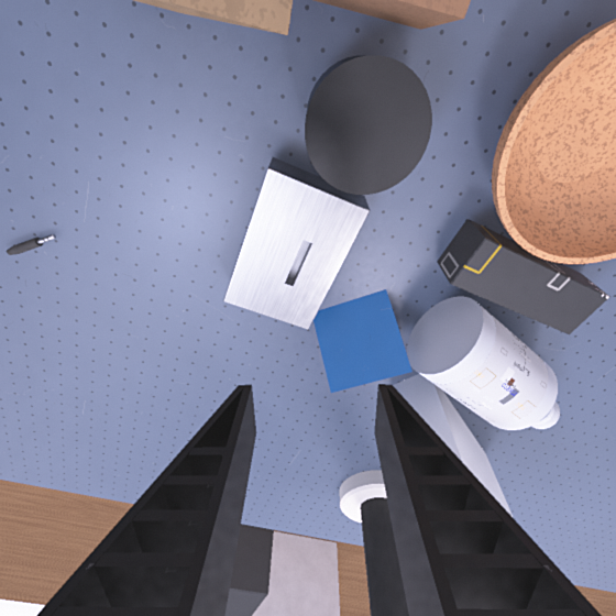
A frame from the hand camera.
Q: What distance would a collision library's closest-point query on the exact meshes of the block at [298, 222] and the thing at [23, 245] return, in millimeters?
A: 130 millimeters
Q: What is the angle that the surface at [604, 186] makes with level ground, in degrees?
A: 28°
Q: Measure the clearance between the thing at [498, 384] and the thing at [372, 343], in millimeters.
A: 4 millimeters
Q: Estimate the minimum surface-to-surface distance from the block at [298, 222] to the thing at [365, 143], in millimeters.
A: 10 millimeters
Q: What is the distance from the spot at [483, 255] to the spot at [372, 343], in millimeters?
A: 102 millimeters
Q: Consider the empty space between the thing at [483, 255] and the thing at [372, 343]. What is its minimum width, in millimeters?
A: 44 millimeters
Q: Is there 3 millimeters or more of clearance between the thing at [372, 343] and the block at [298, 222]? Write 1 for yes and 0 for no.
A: 1
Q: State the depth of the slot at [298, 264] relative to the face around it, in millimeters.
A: 12 millimeters
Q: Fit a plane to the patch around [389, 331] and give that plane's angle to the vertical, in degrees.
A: 39°
